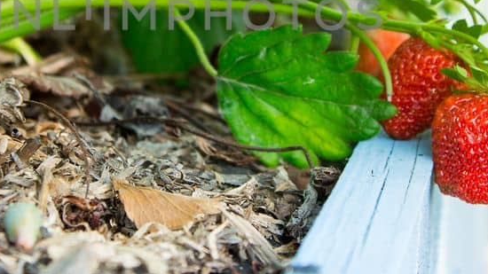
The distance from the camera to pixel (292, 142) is 43.3 cm.
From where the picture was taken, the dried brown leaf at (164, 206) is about 38.6 cm away.
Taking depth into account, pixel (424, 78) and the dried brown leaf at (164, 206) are 9.8 cm apart.
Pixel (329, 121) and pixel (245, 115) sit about 2.6 cm from each other.
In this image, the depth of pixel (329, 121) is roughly 42.9 cm.
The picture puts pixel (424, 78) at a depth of 43.6 cm.
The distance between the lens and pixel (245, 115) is 43.7 cm.
